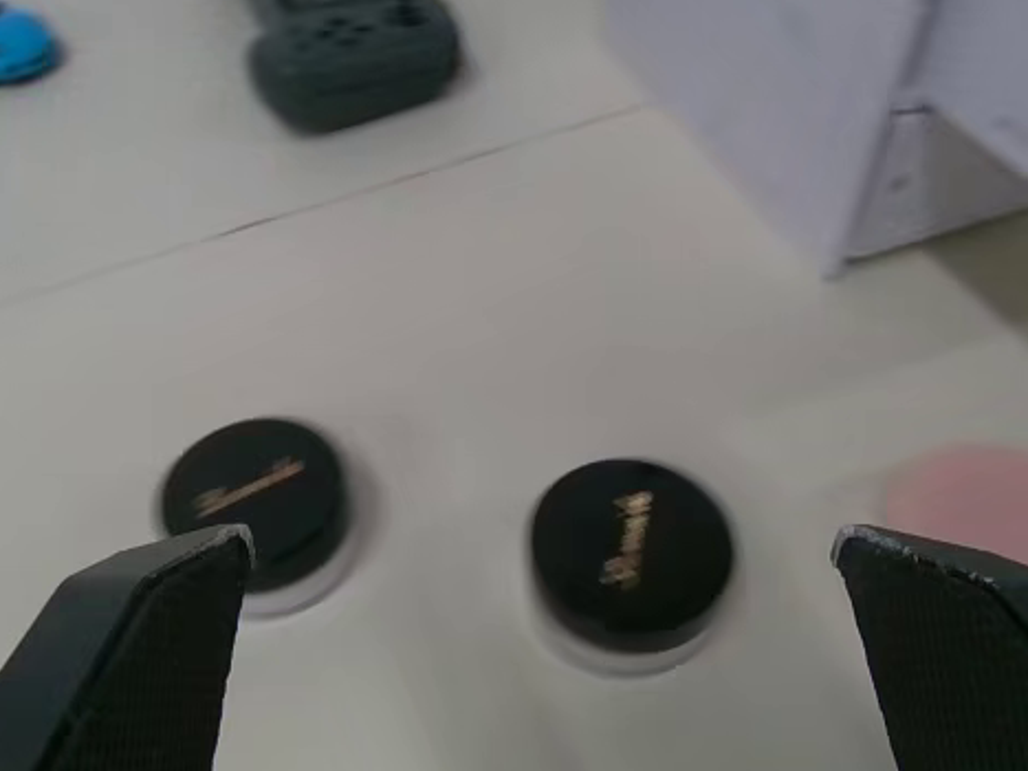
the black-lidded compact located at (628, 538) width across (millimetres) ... 50
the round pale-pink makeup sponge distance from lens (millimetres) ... 233
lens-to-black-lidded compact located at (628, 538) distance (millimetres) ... 218
